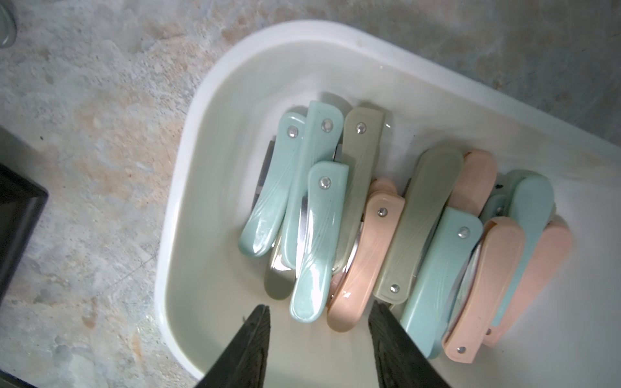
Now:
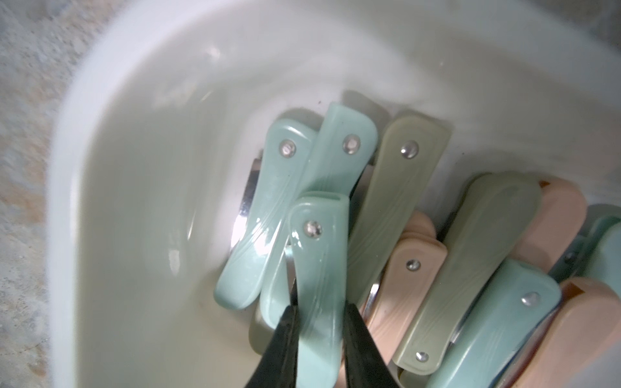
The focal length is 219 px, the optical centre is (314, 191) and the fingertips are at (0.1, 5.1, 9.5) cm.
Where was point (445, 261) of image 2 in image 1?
[404, 208]
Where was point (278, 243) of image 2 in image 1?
[288, 201]
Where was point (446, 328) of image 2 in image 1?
[409, 263]
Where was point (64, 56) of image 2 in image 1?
[147, 74]
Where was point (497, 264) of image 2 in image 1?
[440, 211]
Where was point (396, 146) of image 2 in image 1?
[352, 126]
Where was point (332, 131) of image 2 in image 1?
[313, 118]
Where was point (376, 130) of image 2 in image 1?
[342, 116]
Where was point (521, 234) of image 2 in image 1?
[452, 187]
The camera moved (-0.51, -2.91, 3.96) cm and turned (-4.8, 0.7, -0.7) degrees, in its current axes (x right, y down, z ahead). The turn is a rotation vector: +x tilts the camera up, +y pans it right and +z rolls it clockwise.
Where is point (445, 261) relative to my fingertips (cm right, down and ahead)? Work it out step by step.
Match in image 1: (404, 208)
Lens distortion: small
Corrected for the turn = (404, 208) rotated by (4.8, -0.7, 0.7) degrees = (401, 191)
Shift in y = 191 - 261 = -70 px
Pixels from centre = 191 - 191 = 0 px
Depth = (focal length * move down - pixels from centre * move ahead) / shift = (219 * (-2.91) - 0 * 3.96) / (-70) = (-637.29 - 0) / (-70) = -637.29 / (-70) = 9.1 cm
Right of the camera ≈ 5.5 cm
Down from the camera ≈ 2.7 cm
Offset = (right, down, depth) - fingertips = (5.5, 2.7, 9.1) - (0.1, 5.1, 9.5) = (5.4, -2.4, -0.4) cm
Between the fingers? no
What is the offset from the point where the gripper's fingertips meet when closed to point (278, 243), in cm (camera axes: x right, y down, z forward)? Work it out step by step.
Match in image 1: (288, 201)
Lens distortion: small
Corrected for the turn = (288, 201) rotated by (4.8, -0.7, 0.7) degrees = (285, 182)
Shift in y = 182 - 243 = -61 px
Pixels from centre = 182 - 191 = -9 px
Depth = (focal length * move down - pixels from centre * move ahead) / shift = (219 * (-2.91) - (-9) * 3.96) / (-61) = (-637.29 - (-35.64)) / (-61) = -601.65 / (-61) = 9.9 cm
Right of the camera = (x - centre x) * depth / focal length = (278 - 314) * 9.9 / 219 = -1.6 cm
Down from the camera = (y - centre y) * depth / focal length = (243 - 191) * 9.9 / 219 = 2.4 cm
Offset = (right, down, depth) - fingertips = (-1.6, 2.4, 9.9) - (0.1, 5.1, 9.5) = (-1.7, -2.7, 0.4) cm
Between the fingers? no
